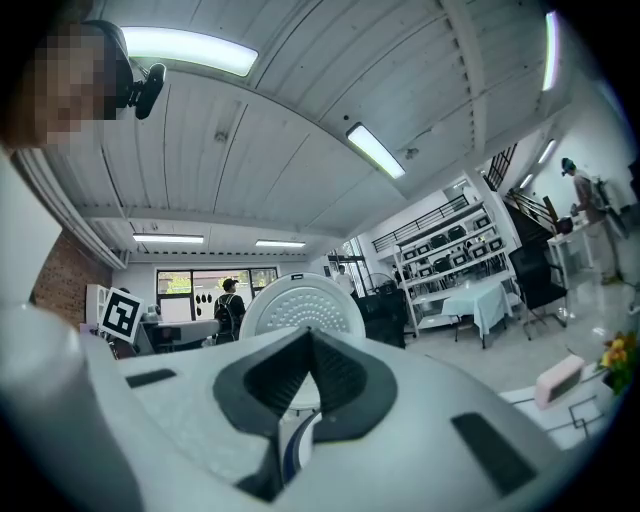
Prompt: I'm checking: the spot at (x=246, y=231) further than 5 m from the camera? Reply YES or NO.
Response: NO

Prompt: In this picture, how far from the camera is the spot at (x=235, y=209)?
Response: About 2.32 m

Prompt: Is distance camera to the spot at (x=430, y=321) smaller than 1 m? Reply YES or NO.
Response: NO

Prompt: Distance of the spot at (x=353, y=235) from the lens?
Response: About 4.19 m

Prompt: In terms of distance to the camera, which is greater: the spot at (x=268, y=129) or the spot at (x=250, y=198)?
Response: The spot at (x=250, y=198)

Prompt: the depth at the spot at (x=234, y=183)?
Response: About 1.82 m

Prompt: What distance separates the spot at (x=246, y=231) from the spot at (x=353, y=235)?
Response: About 2.82 m

